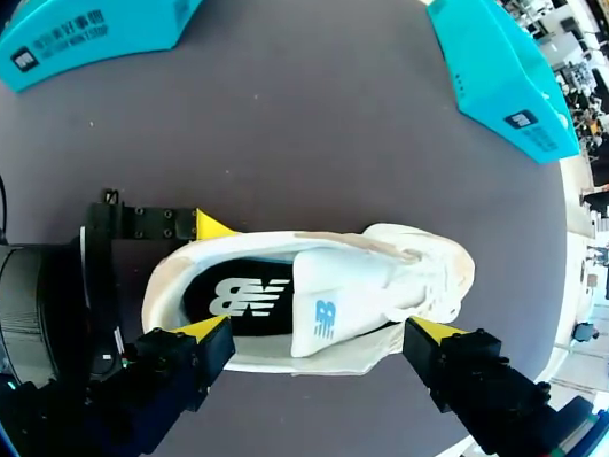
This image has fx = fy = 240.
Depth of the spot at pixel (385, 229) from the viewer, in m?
0.227 m
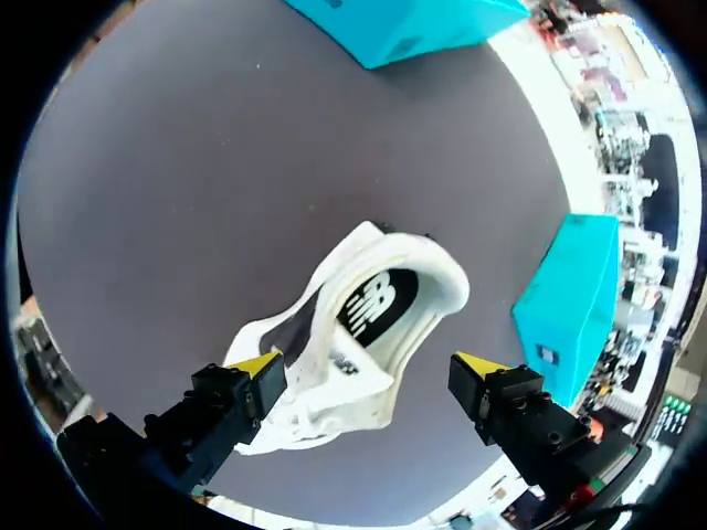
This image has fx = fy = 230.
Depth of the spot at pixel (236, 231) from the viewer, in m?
0.189 m
